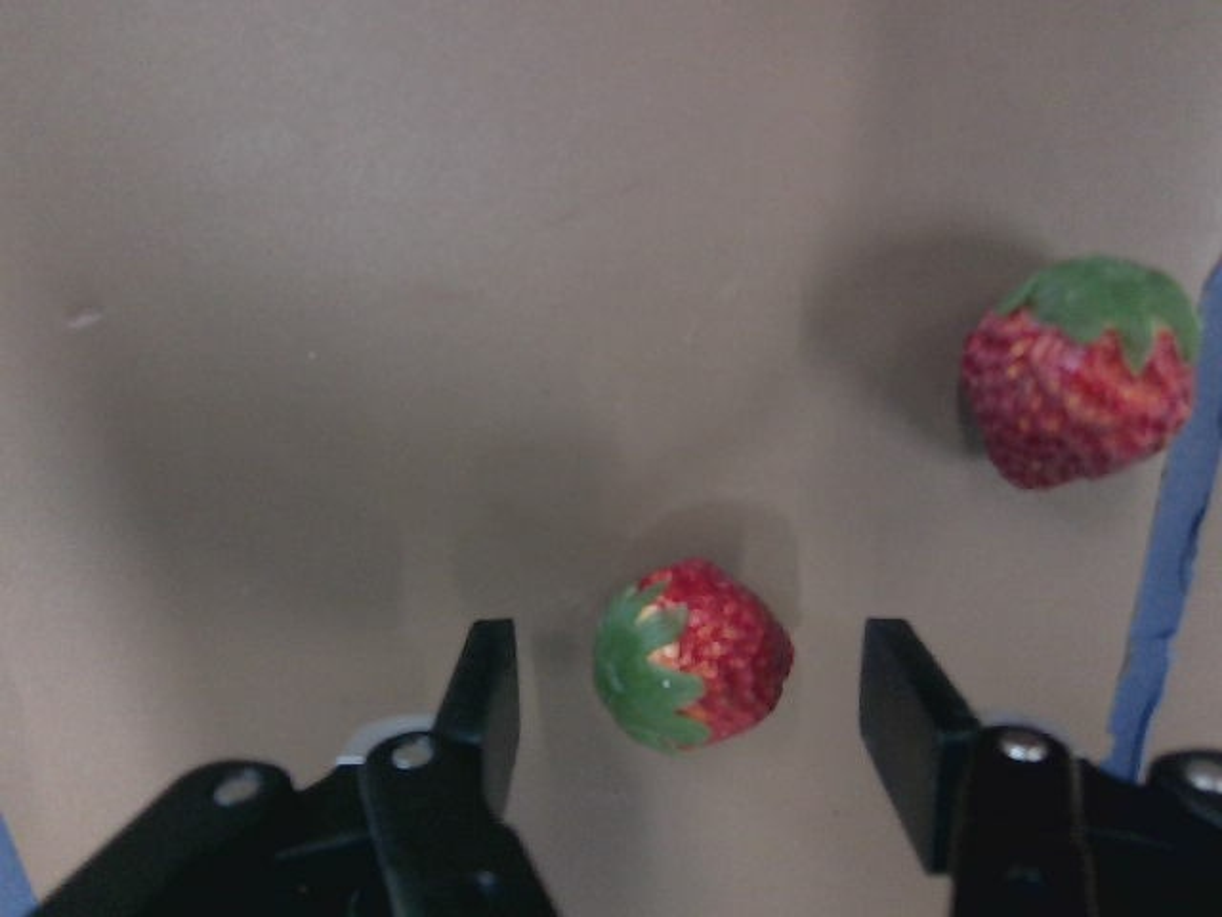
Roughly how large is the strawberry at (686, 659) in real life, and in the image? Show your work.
Physical size ≈ 3.1 cm
Endpoints: (611, 712), (764, 605)
Size in pixels = √((764 − 611)² + (712 − 605)²) = 187 px
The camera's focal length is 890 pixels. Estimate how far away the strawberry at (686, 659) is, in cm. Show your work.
Distance from the camera = focal length × physical size ÷ size in pixels = 890 × 3.1 ÷ 187 = 14.8 cm
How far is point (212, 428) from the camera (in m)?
0.149
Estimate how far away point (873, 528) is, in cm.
16.1
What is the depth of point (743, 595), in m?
0.148
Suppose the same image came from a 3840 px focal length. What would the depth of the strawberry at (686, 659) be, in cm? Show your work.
Distance from the camera = focal length × physical size ÷ size in pixels = 3840 × 3.1 ÷ 187 = 63.7 cm
